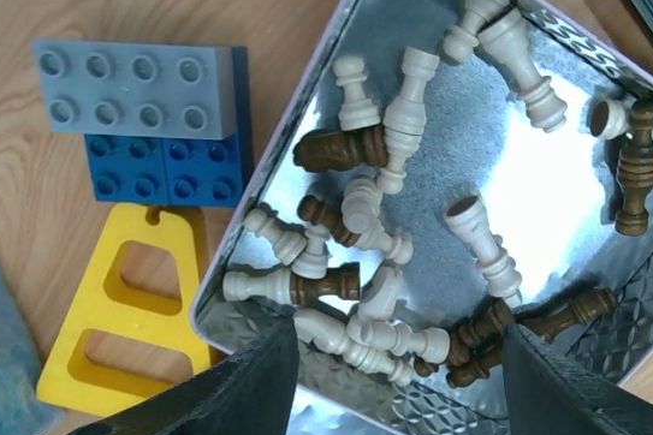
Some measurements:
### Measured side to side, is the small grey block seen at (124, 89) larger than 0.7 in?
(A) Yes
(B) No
A

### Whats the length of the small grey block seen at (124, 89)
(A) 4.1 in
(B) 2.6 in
B

